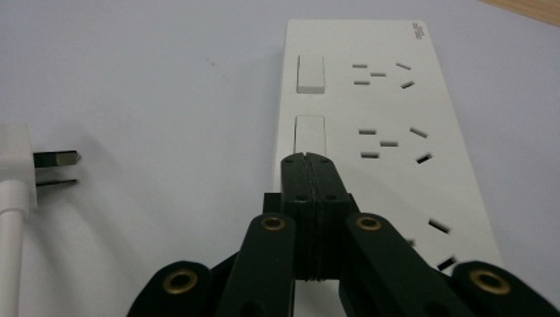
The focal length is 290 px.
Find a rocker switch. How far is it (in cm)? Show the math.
Location: (309, 135)
Edges: (295, 135), (325, 135)
Size in pixels = 325 - 295 = 30 px
True size ≈ 1.4 cm
Depth = focal length * true size / size in pixels = 290 * 1.4 / 30 = 13.5 cm
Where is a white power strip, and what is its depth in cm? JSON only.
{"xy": [370, 119], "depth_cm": 13.5}
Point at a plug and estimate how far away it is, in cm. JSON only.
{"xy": [16, 173], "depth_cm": 12.2}
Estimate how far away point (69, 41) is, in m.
0.217
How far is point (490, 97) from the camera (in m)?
0.172
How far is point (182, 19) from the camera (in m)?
0.225
